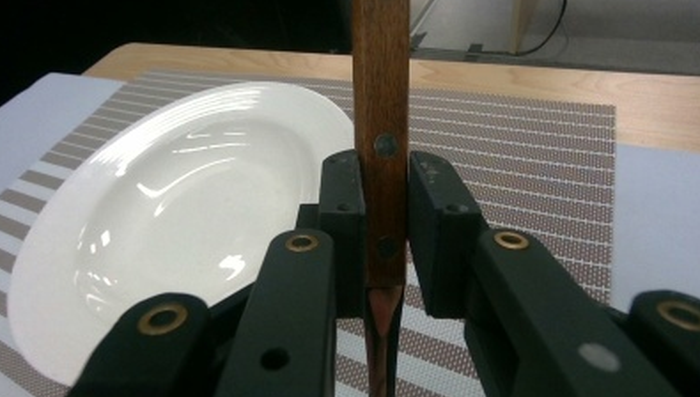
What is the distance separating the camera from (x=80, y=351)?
0.600 feet

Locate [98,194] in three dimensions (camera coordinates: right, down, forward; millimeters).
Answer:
(-170, -3, 262)

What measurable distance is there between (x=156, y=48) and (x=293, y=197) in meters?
0.392

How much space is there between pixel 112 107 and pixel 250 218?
0.811 feet

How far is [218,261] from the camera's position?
0.236 metres

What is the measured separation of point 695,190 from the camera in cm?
19.9

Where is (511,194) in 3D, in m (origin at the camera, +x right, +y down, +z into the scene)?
(0.094, -0.003, 0.223)

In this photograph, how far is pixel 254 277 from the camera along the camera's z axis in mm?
220

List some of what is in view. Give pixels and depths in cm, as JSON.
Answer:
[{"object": "handle", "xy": [381, 87], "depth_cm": 9.2}, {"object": "plate", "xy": [156, 211], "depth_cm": 26.9}]

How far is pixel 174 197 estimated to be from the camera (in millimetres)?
274

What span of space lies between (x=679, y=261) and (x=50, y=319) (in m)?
0.312

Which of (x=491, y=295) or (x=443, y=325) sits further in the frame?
(x=443, y=325)

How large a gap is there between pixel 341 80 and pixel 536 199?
7.62 inches

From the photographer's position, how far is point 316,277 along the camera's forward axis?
0.200ft

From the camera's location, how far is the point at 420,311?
7.55 inches

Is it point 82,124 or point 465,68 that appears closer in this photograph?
point 465,68

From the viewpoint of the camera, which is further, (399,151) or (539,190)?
(539,190)

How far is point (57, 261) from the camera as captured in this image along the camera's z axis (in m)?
0.229
